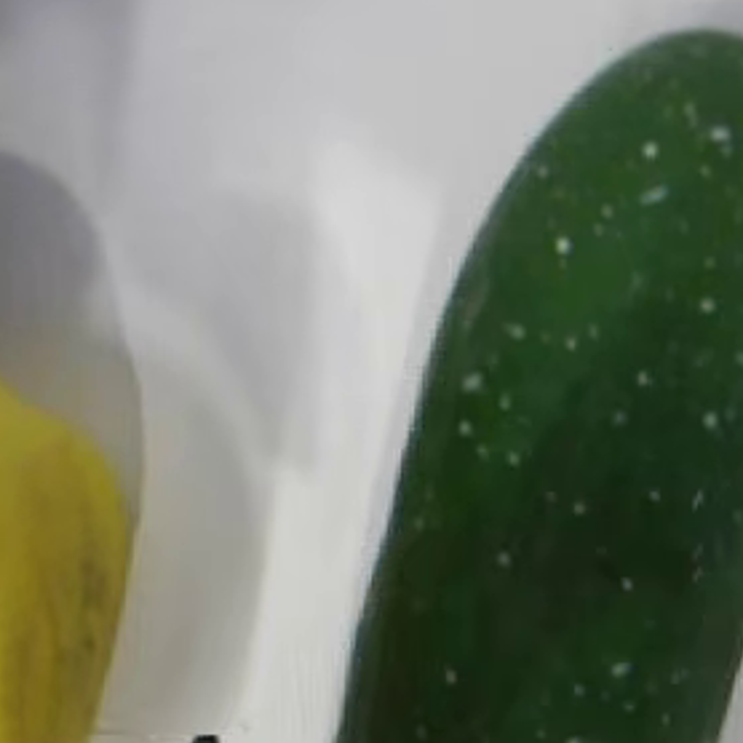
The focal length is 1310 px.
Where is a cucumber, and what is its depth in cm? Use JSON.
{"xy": [629, 372], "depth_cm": 12.8}
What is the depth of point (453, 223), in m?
0.17
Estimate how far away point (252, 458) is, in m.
0.17
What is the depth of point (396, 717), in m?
0.14
